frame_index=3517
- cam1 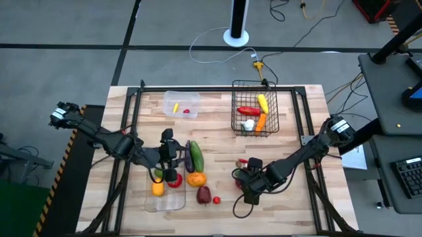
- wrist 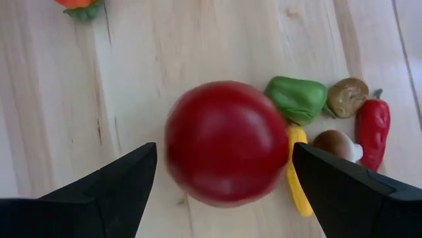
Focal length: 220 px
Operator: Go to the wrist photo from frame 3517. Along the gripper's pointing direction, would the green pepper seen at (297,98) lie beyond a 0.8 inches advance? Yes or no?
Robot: yes
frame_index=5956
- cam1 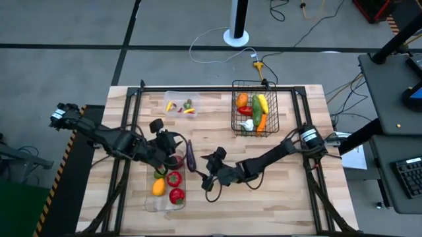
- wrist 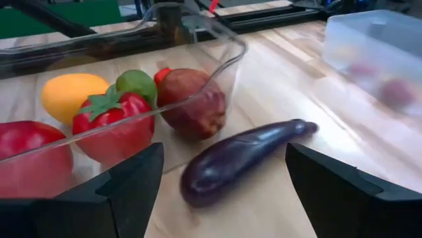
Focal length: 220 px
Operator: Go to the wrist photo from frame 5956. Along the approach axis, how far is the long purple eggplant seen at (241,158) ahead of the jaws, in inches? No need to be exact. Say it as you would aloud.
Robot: two inches
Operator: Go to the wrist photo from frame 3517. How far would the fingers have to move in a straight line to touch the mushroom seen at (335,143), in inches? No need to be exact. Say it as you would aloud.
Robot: three inches
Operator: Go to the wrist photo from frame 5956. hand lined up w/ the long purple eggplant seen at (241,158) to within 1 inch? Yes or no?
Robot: no
